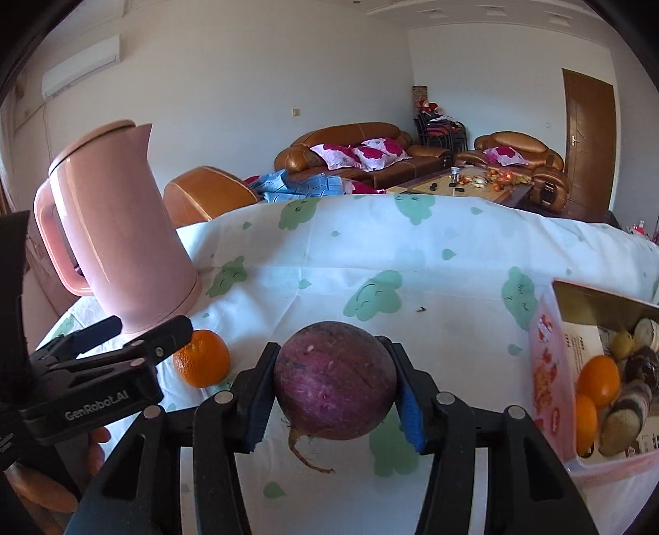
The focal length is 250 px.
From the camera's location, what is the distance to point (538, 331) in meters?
0.142

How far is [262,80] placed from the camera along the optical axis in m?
1.900

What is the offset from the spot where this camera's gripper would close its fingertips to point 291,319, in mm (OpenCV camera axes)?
(-37, -4, 93)

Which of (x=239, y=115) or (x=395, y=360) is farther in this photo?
(x=239, y=115)

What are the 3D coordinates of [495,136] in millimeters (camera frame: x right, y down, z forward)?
(2309, -2080, 2567)

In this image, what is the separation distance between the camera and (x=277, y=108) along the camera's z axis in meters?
2.150

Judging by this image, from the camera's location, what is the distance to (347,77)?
246.2cm

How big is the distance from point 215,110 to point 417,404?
261.5 cm

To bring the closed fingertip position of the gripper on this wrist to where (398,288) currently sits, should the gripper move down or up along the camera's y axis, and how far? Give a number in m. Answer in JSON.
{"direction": "up", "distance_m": 0.032}

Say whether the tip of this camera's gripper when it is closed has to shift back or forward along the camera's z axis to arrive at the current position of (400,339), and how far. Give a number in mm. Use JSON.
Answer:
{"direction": "forward", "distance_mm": 57}

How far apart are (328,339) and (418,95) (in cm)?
481.3

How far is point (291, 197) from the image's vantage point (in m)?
1.093

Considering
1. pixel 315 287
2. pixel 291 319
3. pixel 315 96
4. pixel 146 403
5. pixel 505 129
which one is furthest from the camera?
pixel 505 129

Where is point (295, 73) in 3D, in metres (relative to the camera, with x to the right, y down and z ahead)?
(-0.406, -2.328, 2.055)

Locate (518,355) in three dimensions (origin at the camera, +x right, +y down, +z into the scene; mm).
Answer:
(145, 56, 152)

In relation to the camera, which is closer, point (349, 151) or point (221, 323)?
point (221, 323)

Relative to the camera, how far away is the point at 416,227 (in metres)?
0.241

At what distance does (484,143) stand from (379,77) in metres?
1.782

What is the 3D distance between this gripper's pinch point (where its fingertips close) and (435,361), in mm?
84

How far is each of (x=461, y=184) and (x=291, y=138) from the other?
184.7 cm

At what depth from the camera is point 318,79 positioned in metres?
2.258

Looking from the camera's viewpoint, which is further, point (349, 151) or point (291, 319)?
point (349, 151)

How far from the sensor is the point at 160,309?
0.225 m

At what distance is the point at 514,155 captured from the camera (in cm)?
223.5

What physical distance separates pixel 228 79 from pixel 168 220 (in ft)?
8.241

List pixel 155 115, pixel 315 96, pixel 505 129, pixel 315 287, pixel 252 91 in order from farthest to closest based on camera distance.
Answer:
pixel 505 129 > pixel 315 96 > pixel 252 91 > pixel 155 115 > pixel 315 287

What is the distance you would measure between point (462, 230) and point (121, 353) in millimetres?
284
